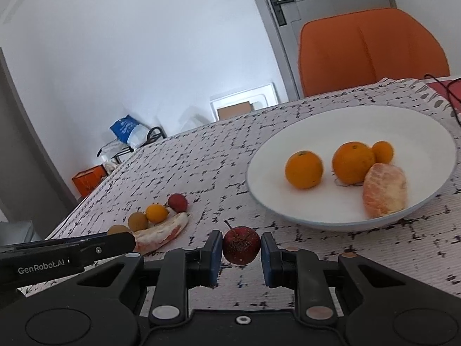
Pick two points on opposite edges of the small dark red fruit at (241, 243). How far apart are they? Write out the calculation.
Real size ~ 1.9 cm
Edges: (239, 265), (243, 226)
Size in the image = sqrt((243 - 239)**2 + (265 - 226)**2) = 39 px
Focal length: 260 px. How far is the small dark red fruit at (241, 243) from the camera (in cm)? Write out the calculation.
Depth = focal length * real size / size in the image = 260 * 1.9 / 39 = 12.7 cm
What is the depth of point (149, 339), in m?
0.05
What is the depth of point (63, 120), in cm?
209.4
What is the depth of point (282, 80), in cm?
164.0
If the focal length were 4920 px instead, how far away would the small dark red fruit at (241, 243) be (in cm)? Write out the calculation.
Depth = focal length * real size / size in the image = 4920 * 1.9 / 39 = 239.7 cm
